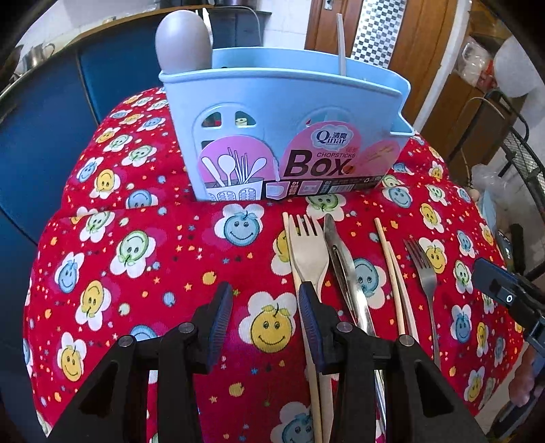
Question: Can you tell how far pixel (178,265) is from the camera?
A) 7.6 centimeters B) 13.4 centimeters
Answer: B

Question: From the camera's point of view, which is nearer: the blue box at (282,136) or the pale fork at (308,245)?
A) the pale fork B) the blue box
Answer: B

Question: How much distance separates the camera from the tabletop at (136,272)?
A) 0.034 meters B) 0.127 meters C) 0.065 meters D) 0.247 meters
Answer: B

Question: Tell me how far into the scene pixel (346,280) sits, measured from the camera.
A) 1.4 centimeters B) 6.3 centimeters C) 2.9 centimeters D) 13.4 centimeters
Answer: D

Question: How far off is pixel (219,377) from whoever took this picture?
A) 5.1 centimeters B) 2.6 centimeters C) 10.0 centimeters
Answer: C

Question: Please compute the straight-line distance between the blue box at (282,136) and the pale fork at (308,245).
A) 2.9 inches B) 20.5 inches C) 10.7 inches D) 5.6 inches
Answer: A

